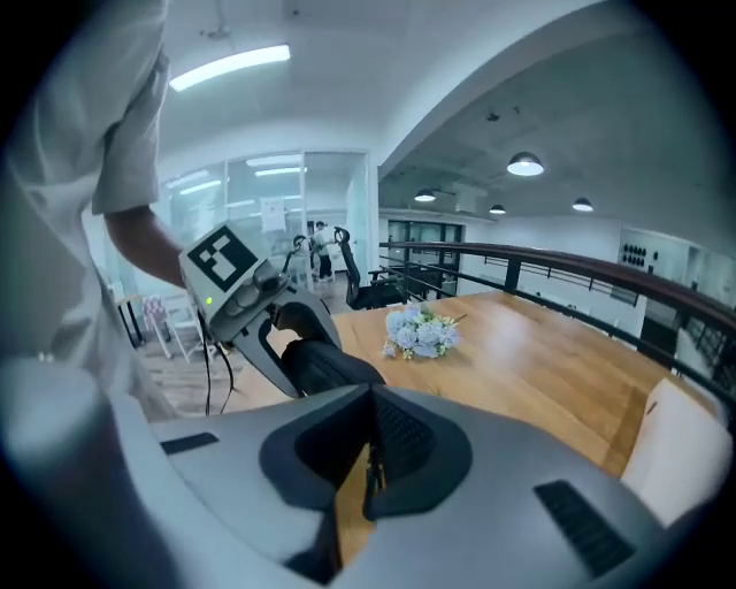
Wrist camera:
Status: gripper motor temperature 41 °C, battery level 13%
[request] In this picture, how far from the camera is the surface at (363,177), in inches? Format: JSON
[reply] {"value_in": 88.6}
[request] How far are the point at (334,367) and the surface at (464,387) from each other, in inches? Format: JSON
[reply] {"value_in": 9.2}
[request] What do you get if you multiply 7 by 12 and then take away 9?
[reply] Multiplying 7 by 12 gives 84, and taking away 9 leaves 75.
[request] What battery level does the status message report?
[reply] The battery level is 13%.
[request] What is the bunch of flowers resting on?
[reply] A wooden table
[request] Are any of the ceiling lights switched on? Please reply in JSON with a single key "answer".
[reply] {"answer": "yes"}
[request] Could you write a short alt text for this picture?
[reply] A fisheye view from a gripper in a bright office, with a person in a pale top holding a similar device on the left.
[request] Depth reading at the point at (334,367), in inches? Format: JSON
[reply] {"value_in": 6.3}
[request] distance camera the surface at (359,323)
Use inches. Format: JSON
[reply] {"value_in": 19.5}
